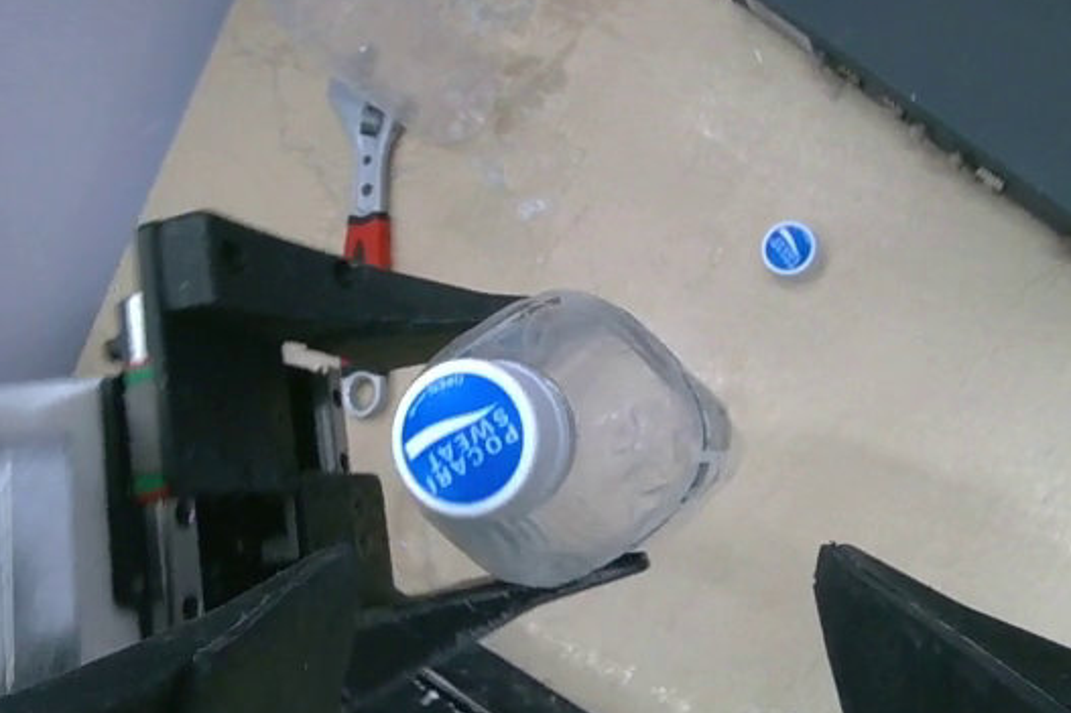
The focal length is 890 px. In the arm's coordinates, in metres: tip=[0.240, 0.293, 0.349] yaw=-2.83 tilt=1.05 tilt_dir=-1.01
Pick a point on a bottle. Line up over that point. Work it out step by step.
Bottle: at (563, 437)
Where the gripper would land: (848, 583)
Gap right in the picture: about -0.009 m
Gap up in the picture: about 0.025 m
Picture right, in the arm's axes = (cos(yaw), sin(yaw)) = (cos(-2.83), sin(-2.83)) = (-0.952, -0.307)
Picture up, in the arm's axes = (-sin(yaw), cos(yaw)) = (0.307, -0.952)
Move = gap right * picture right + gap up * picture up = -0.009 * (-0.952, -0.307) + 0.025 * (0.307, -0.952) = (0.016, -0.021) m
Goal = tip + move = (0.240, 0.293) + (0.016, -0.021) = (0.256, 0.272) m
Distance to move = sqrt(0.016^2 + (-0.021)^2) = 0.026 m
Lined up before moving (within 0.02 m)? 0.026 >= 0.02, so no
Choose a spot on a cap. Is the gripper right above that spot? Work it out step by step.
Cap: at (486, 415)
Where the gripper would land: (848, 583)
Gap right in the picture: about -0.018 m
Gap up in the picture: about 0.027 m
Picture right, in the arm's axes = (cos(yaw), sin(yaw)) = (cos(-2.83), sin(-2.83)) = (-0.952, -0.307)
Picture up, in the arm's axes = (-sin(yaw), cos(yaw)) = (0.307, -0.952)
Move = gap right * picture right + gap up * picture up = -0.018 * (-0.952, -0.307) + 0.027 * (0.307, -0.952) = (0.025, -0.020) m
Goal = tip + move = (0.240, 0.293) + (0.025, -0.020) = (0.265, 0.273) m
Distance to move = sqrt(0.025^2 + (-0.020)^2) = 0.032 m
Lined up (within 0.02 m)? 0.032 >= 0.02, so no
